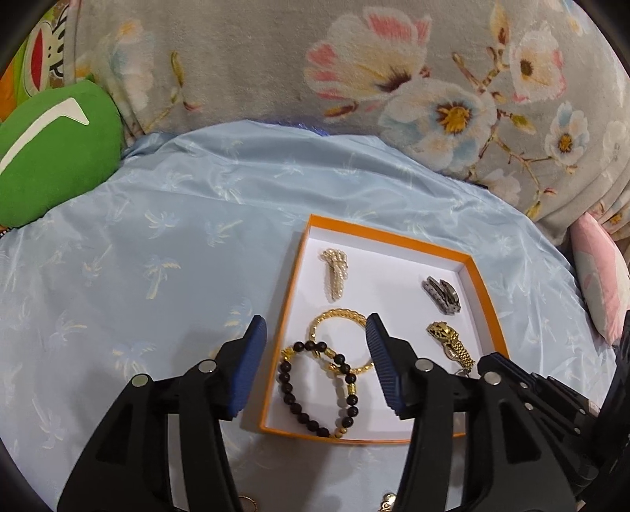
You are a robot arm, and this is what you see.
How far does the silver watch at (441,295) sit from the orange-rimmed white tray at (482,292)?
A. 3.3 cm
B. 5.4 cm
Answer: B
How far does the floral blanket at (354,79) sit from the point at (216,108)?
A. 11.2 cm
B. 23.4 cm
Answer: B
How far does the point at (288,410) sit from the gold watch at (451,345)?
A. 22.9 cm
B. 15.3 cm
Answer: B
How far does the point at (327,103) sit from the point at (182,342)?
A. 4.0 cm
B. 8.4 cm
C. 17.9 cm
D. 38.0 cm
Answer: D
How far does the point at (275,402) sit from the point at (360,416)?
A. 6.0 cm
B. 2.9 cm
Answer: A
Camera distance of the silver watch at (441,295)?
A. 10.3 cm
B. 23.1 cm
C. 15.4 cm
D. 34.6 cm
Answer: B
